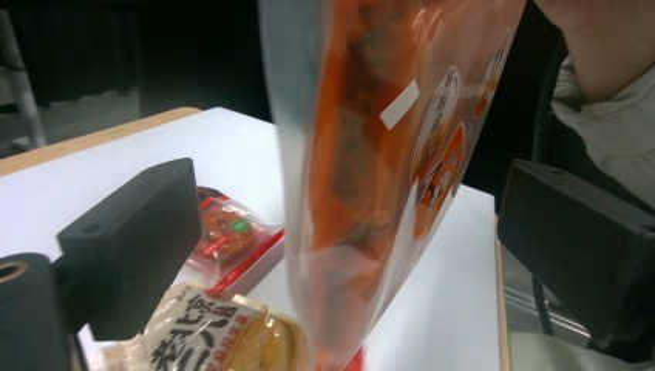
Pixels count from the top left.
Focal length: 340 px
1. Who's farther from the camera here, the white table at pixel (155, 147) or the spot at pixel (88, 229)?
The white table at pixel (155, 147)
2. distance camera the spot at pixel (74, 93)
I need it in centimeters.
Approx. 202.3 cm
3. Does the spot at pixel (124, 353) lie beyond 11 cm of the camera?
Yes
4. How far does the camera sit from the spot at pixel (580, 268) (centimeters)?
Approx. 7.2 cm
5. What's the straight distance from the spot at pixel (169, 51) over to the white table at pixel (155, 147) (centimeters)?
Approx. 105.5 cm
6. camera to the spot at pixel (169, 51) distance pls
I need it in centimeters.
Approx. 131.7 cm
